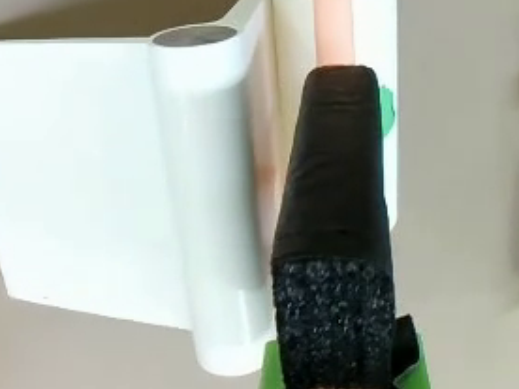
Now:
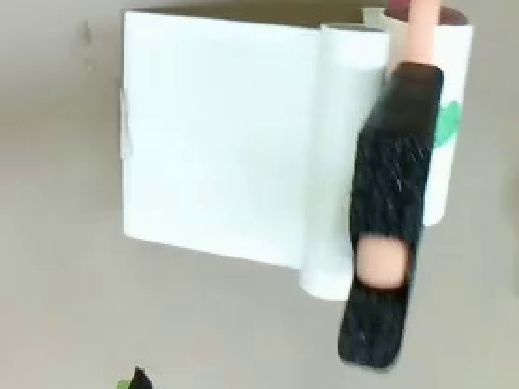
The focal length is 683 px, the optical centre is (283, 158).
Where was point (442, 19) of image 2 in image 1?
out of view
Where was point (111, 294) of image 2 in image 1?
[14, 354]
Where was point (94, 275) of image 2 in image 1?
out of view
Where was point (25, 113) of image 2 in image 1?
out of view
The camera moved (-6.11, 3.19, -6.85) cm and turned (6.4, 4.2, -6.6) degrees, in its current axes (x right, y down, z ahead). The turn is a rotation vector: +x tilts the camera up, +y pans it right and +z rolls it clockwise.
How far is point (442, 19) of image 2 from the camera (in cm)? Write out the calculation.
Same point in image 1: out of view, so can't triangulate
Estimated depth ≈ 30.7 cm
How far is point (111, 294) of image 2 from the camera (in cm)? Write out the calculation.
Same point in image 1: (14, 354)
Lens distortion: too large to triangulate
Estimated depth ≈ 31.5 cm
